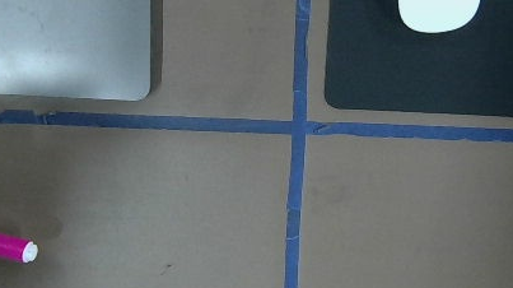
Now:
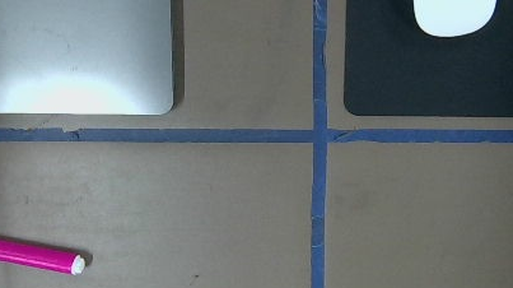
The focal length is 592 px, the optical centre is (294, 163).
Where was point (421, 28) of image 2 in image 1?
[405, 23]
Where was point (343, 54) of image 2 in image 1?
[325, 45]
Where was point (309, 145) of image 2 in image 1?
[288, 137]
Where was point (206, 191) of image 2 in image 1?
[181, 180]
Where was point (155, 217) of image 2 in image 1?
[128, 205]
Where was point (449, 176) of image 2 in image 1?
[427, 172]
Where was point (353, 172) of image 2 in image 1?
[331, 165]
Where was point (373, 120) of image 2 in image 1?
[353, 113]
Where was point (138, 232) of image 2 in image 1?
[109, 220]
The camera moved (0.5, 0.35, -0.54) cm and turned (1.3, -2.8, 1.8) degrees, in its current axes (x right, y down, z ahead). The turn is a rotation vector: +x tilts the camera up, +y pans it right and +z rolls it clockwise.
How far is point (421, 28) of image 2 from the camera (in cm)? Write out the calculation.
Same point in image 1: (405, 23)
Lens distortion: small
With the camera's turn undone = (405, 23) rotated by (-1.3, 2.8, -1.8) degrees = (430, 32)
Disparity in x = 430 - 421 = 9 px, too small to triangulate
Depth: about 42.4 cm
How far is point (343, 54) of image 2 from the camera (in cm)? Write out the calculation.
Same point in image 1: (325, 45)
Lens distortion: small
With the camera's turn undone = (325, 45) rotated by (-1.3, 2.8, -1.8) degrees = (350, 57)
Disparity in x = 350 - 343 = 7 px, too small to triangulate
Depth: about 42.7 cm
